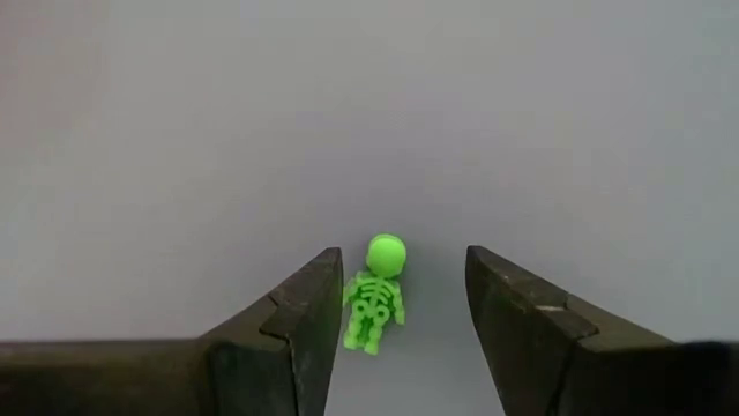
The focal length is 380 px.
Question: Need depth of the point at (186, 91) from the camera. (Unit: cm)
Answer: 11.9 cm.

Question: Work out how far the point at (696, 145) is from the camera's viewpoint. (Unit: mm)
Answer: 122 mm.

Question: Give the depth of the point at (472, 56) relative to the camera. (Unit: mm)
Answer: 121 mm.

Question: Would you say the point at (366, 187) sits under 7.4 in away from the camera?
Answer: Yes.

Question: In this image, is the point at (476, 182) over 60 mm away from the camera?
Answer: Yes.

